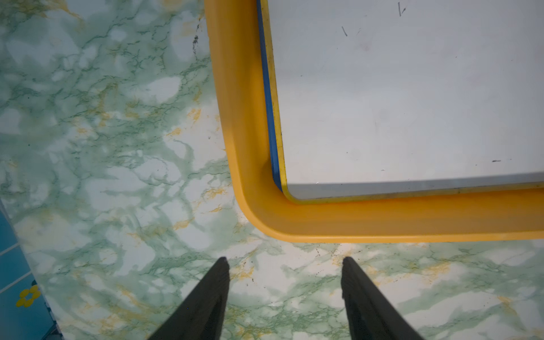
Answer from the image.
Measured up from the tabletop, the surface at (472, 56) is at 0.023 metres.
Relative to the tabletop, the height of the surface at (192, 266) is 0.000 metres.
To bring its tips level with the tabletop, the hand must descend 0.134 metres.
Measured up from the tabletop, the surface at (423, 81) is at 0.023 metres.
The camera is 0.211 metres above the tabletop.
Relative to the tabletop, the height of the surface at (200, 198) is 0.000 metres.
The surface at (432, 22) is 0.022 metres above the tabletop.
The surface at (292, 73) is 0.023 metres above the tabletop.
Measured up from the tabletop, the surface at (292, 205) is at 0.031 metres.
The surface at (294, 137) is 0.024 metres above the tabletop.
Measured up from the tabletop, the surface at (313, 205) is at 0.028 metres.
